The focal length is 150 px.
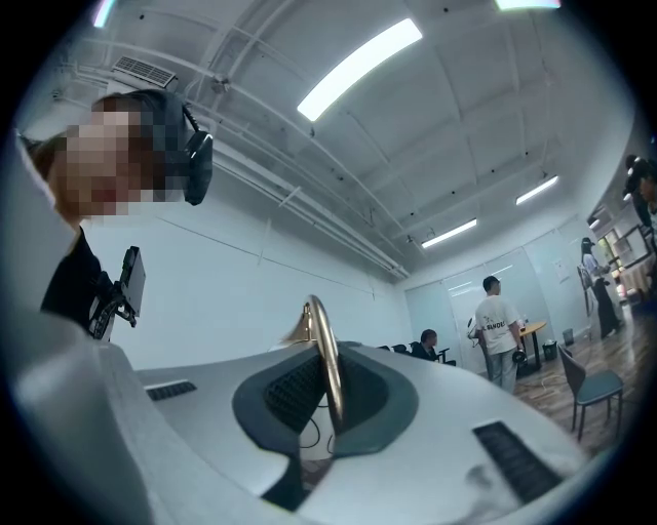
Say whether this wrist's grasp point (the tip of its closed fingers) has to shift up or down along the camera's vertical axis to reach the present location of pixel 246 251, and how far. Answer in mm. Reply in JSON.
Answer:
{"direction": "up", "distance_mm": 158}

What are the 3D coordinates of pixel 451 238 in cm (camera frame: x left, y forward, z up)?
(-306.7, 339.3, 58.7)

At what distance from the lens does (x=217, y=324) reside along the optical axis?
1114 millimetres

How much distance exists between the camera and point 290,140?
181.2 centimetres

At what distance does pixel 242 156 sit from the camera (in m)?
1.225

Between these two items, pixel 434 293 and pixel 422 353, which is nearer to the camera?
pixel 422 353

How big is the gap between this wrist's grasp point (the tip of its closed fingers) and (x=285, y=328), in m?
1.689

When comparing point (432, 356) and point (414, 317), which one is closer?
point (432, 356)

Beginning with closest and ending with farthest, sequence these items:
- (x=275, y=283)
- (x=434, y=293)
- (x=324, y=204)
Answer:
(x=275, y=283), (x=324, y=204), (x=434, y=293)

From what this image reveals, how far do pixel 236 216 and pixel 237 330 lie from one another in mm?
1263

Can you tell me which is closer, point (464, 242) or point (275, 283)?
point (275, 283)

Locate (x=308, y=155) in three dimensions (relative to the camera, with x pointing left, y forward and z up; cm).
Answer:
(35.5, 209.6, 162.5)

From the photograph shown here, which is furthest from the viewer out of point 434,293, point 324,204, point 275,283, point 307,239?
point 434,293

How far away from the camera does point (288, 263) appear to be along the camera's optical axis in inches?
77.14

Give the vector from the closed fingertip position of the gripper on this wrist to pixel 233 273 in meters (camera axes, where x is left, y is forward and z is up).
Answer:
(0.974, 1.294, -0.068)

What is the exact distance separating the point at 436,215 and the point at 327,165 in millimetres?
2471

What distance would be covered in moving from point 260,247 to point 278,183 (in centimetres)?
76.3

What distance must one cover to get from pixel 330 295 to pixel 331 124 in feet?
7.946

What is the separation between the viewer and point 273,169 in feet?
7.248

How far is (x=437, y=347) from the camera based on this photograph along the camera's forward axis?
2.908 m

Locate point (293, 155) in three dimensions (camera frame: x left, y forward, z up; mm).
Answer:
(572, 2006, 1572)

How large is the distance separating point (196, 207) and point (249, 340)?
148.7cm

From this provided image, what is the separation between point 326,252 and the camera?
8.481ft

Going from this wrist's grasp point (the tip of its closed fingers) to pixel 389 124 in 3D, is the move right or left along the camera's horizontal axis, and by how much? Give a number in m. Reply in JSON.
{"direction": "right", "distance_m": 0.816}

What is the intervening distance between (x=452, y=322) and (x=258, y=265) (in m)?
4.008

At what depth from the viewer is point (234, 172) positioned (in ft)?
4.357

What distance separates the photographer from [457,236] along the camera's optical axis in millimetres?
3294
